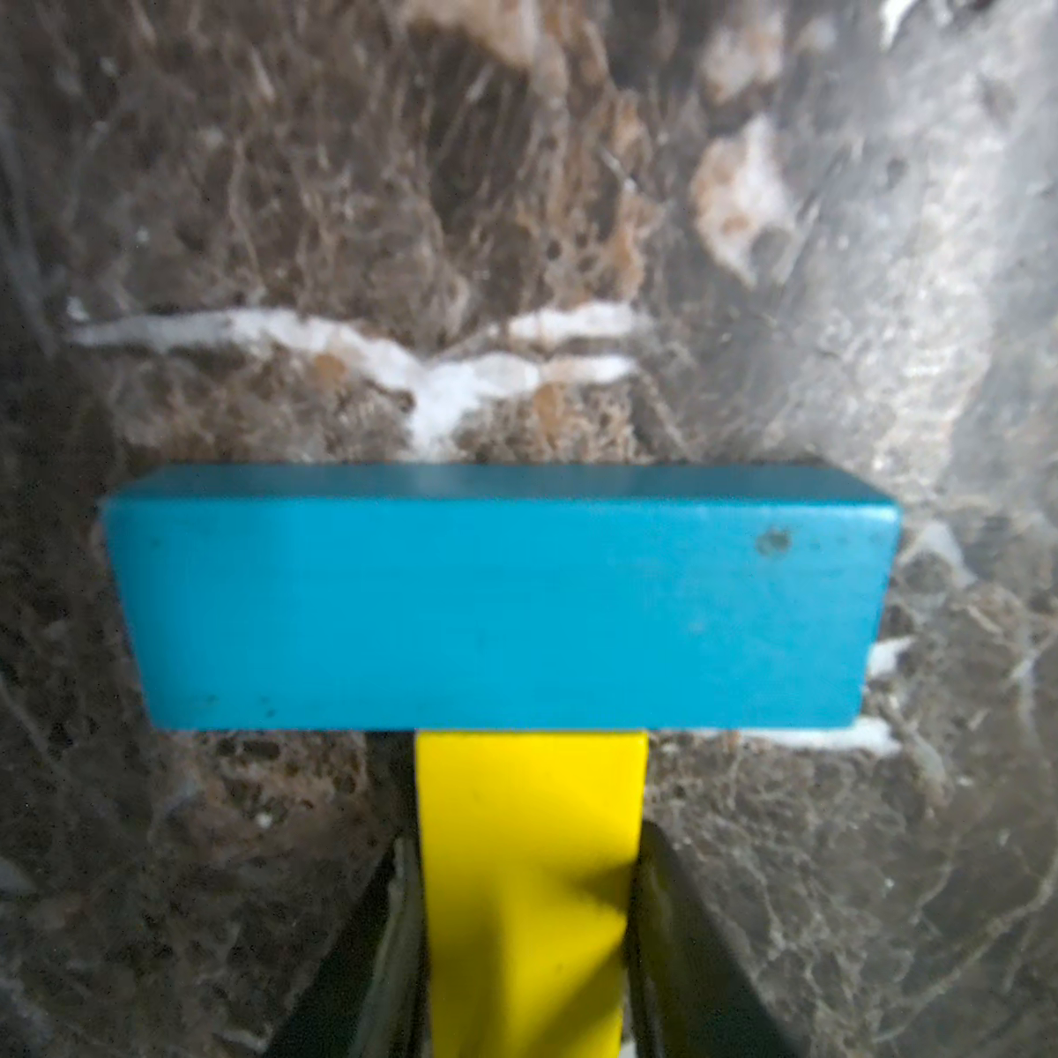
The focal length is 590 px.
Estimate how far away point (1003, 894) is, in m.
0.10
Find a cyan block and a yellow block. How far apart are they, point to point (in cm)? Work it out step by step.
Cyan block: at (333, 597), depth ≈ 6.9 cm
Yellow block: at (527, 802), depth ≈ 8.0 cm
Difference across the image ≈ 3.6 cm
Depth difference = 8.0 - 6.9 = 1.1 cm
Straight-line distance = sqrt(difference across the image^2 + depth difference^2) = sqrt(3.6^2 + 1.1^2) = 3.8 cm
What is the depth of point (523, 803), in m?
0.08
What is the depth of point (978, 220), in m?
0.07
